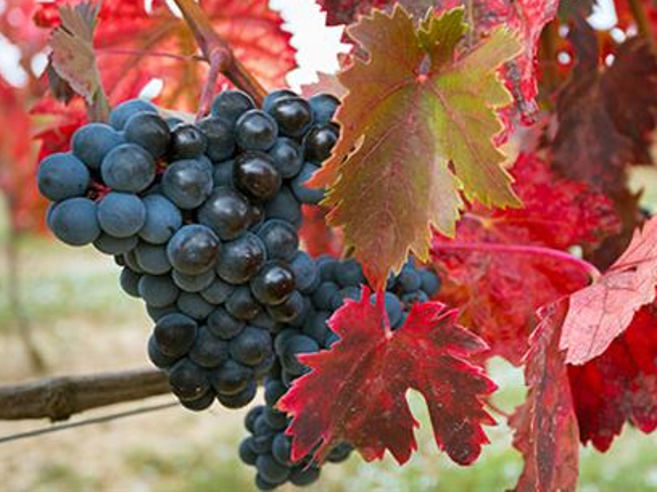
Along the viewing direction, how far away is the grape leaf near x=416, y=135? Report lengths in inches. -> The camera is separated from the grape leaf near x=416, y=135 by 17.7 inches.
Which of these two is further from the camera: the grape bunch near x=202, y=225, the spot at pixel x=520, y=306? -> Comparing how far the grape bunch near x=202, y=225 and the spot at pixel x=520, y=306 are from the camera, the farther is the spot at pixel x=520, y=306.
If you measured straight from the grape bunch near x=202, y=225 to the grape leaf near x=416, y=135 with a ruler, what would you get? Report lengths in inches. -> The grape bunch near x=202, y=225 and the grape leaf near x=416, y=135 sit about 2.9 inches from each other.
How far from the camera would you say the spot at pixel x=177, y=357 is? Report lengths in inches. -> The camera's distance to the spot at pixel x=177, y=357 comes out to 19.2 inches.
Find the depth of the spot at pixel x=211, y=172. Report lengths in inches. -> The range from the camera to the spot at pixel x=211, y=172 is 18.3 inches.
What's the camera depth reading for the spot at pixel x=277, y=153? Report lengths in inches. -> The spot at pixel x=277, y=153 is at a depth of 18.5 inches.
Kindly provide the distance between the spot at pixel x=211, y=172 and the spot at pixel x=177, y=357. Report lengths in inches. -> Going straight from the spot at pixel x=211, y=172 to the spot at pixel x=177, y=357 covers 2.6 inches.
